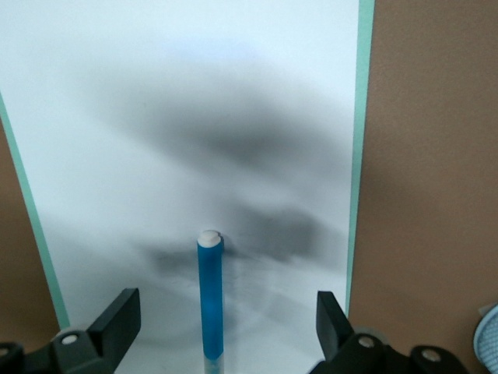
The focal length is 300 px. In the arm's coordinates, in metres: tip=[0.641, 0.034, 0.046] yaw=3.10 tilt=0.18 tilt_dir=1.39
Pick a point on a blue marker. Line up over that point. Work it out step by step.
Blue marker: pixel (210, 241)
Where the gripper would land: (236, 254)
Offset right in the picture ≈ -0.017 m
Offset up in the picture ≈ 0.013 m
Picture right, in the arm's axes = (cos(yaw), sin(yaw)) = (cos(3.10), sin(3.10)) = (-0.999, 0.042)
Picture up, in the arm's axes = (-sin(yaw), cos(yaw)) = (-0.042, -0.999)
Move = offset right × picture right + offset up × picture up = -0.017 × (-0.999, 0.042) + 0.013 × (-0.042, -0.999) = (0.016, -0.014) m
Target = tip + move = (0.641, 0.034) + (0.016, -0.014) = (0.657, 0.020) m
Distance to move = √(0.016² + (-0.014)²) = 0.021 m
Lined up before moving (within 0.02 m)? 0.021 ≥ 0.02, so no
